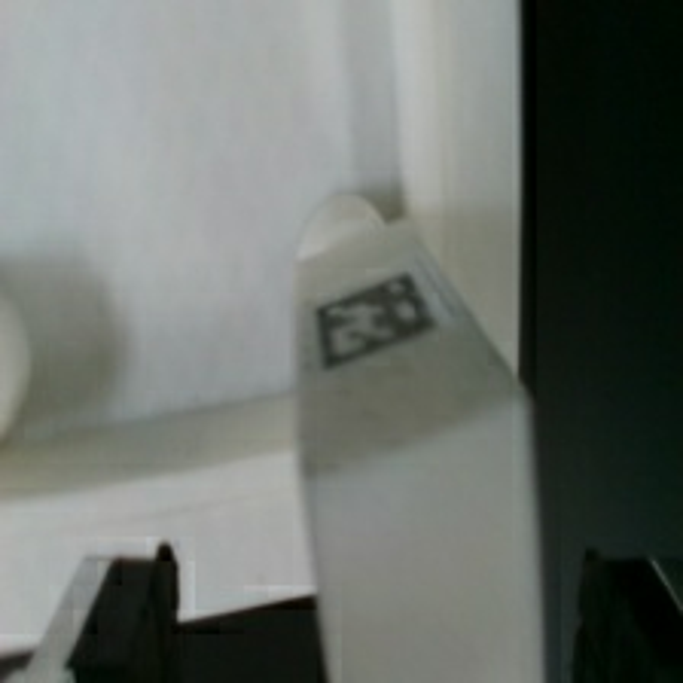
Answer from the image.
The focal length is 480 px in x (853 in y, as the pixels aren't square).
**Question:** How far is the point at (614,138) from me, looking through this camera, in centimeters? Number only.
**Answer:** 16.1

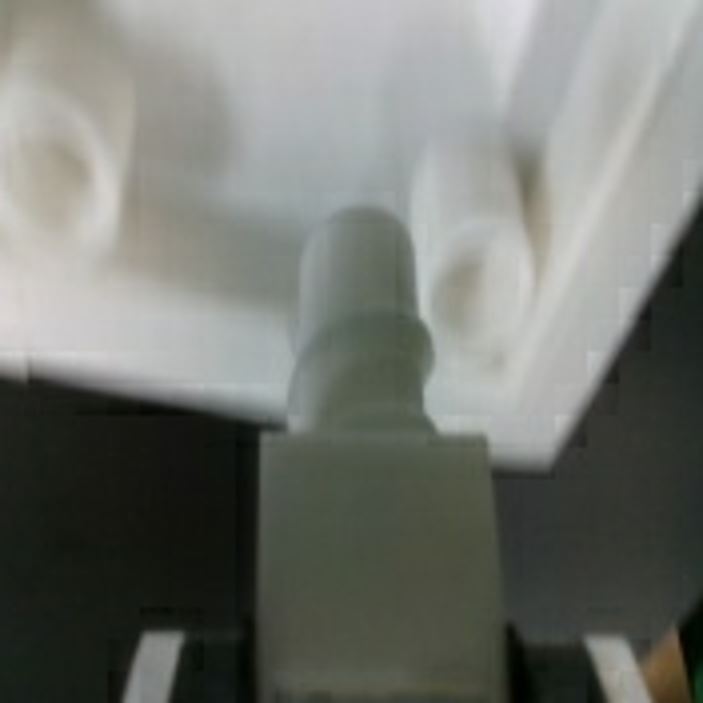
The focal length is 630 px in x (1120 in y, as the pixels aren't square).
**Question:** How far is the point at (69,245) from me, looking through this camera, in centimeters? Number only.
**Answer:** 16.8

